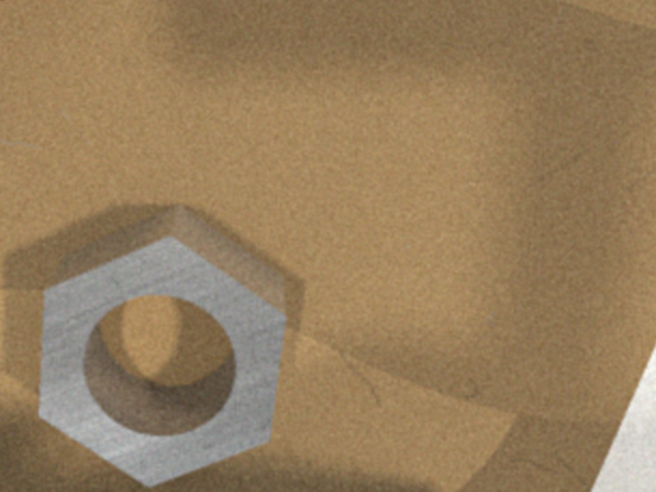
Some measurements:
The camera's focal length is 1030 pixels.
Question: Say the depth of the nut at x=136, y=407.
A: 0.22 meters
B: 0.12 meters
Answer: B: 0.12 meters

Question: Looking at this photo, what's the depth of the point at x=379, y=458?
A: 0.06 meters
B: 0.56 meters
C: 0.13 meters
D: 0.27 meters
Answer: C: 0.13 meters

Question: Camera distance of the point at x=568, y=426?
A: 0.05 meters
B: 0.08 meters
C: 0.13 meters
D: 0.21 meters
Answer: C: 0.13 meters

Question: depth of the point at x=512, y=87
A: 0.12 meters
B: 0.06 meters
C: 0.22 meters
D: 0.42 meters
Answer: A: 0.12 meters

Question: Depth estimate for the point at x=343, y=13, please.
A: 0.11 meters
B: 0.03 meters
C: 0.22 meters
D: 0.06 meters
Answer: A: 0.11 meters

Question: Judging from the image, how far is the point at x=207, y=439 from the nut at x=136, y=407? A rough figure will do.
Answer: 0.01 meters

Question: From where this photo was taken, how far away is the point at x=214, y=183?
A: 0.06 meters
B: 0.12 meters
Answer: B: 0.12 meters

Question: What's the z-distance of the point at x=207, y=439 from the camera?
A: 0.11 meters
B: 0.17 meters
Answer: A: 0.11 meters

